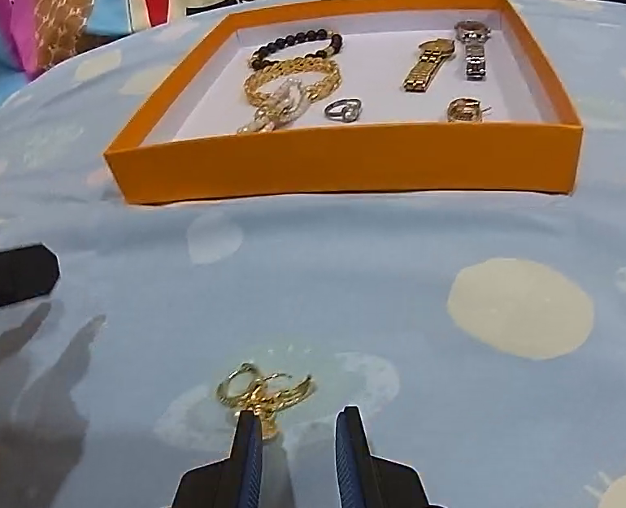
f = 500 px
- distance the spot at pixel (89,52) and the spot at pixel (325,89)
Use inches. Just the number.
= 14.3
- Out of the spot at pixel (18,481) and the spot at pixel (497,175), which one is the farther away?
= spot at pixel (497,175)
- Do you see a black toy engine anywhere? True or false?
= false
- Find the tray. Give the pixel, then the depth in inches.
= (343,162), 7.9 inches
